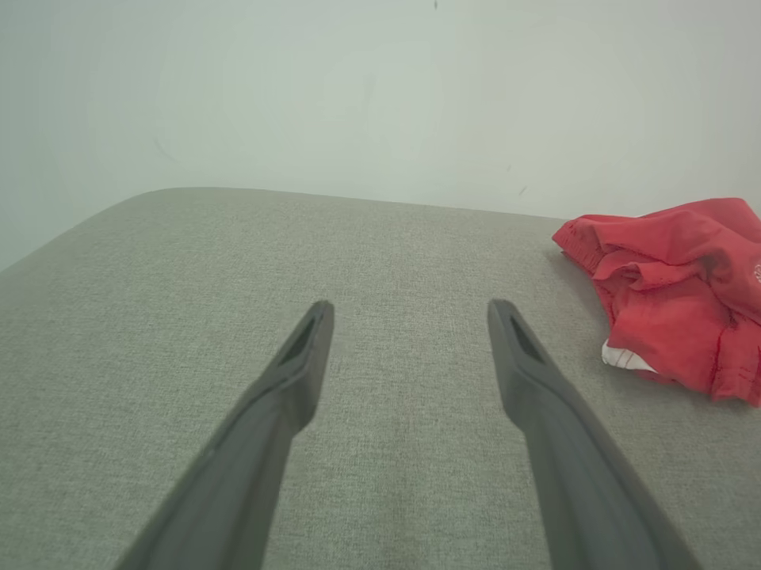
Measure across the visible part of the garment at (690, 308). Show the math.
Actual size ≈ 13.8 cm
Edge pixels: (651, 214), (728, 398)
Size in pixels = sqrt((728 - 651)^2 + (398 - 214)^2) = 199 px
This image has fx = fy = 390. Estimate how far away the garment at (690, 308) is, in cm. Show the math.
Depth = focal length * actual size / size in pixels = 390 * 13.8 / 199 = 27.0 cm
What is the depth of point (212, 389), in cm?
23.0
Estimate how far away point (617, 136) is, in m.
0.614
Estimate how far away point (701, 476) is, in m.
0.217
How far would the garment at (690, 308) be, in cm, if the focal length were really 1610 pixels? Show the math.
Depth = focal length * actual size / size in pixels = 1610 * 13.8 / 199 = 111.6 cm
